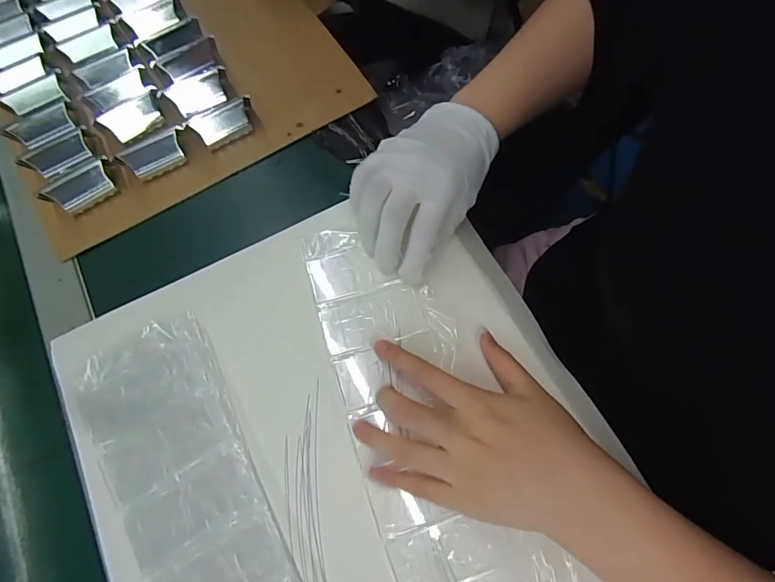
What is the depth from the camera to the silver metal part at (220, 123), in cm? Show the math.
Edge pixels: (188, 125), (249, 99)
Actual size parallel to the image plane ~ 6.3 cm
Apparent size = sqrt((249 - 188)**2 + (125 - 99)**2) = 66 px
Focal length ~ 440 px
Depth = focal length * actual size / apparent size = 440 * 6.3 / 66 = 42.0 cm
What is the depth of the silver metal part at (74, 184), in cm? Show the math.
Edge pixels: (38, 196), (102, 162)
Actual size parallel to the image plane ~ 6.4 cm
Apparent size = sqrt((102 - 38)**2 + (196 - 162)**2) = 72 px
Depth = focal length * actual size / apparent size = 440 * 6.4 / 72 = 39.1 cm
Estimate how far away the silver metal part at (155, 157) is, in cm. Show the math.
Edge pixels: (117, 157), (178, 130)
Actual size parallel to the image plane ~ 6.1 cm
Apparent size = sqrt((178 - 117)**2 + (157 - 130)**2) = 67 px
Depth = focal length * actual size / apparent size = 440 * 6.1 / 67 = 40.1 cm
